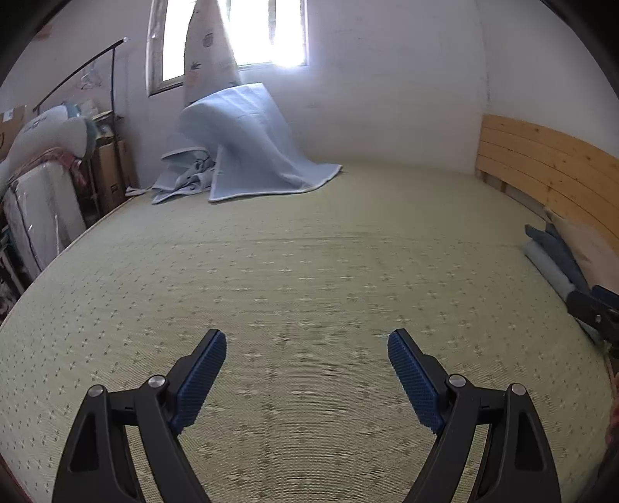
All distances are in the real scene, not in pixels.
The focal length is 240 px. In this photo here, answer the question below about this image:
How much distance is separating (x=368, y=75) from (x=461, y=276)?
3.819 ft

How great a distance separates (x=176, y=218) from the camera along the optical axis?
54.0 centimetres

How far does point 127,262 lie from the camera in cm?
37.8

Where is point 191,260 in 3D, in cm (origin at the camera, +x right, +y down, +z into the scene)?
(-20.2, -0.8, 38.0)

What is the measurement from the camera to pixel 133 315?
0.876 feet

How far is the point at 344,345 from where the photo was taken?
0.241 meters

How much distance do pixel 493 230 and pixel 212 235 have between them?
69.3 centimetres

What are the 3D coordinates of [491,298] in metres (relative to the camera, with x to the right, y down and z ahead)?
(0.287, 0.053, 0.288)

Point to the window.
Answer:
(266, 31)

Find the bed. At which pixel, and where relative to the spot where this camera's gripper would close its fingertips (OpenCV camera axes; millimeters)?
[310, 271], offset (4, -26, 221)

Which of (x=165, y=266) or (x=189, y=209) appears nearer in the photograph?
(x=165, y=266)

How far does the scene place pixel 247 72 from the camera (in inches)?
34.65

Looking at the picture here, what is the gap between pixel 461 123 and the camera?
992 mm

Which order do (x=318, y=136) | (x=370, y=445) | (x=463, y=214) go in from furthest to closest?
(x=318, y=136) → (x=463, y=214) → (x=370, y=445)

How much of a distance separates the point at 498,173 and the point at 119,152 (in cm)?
217.3

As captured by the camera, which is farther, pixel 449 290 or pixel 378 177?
pixel 378 177

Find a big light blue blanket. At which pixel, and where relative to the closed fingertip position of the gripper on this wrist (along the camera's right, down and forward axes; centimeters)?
(248,144), offset (-20.7, -45.7, 61.0)

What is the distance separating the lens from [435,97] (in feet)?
3.068

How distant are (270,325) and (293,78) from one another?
3.989ft

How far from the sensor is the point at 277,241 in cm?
42.5
